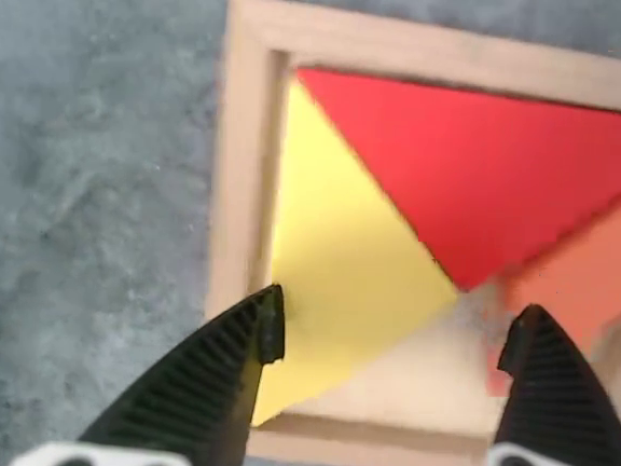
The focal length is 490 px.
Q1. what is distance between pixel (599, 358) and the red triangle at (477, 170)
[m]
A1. 0.071 meters

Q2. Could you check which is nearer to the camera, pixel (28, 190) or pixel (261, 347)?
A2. pixel (261, 347)

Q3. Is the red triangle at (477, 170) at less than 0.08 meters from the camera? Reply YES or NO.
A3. NO

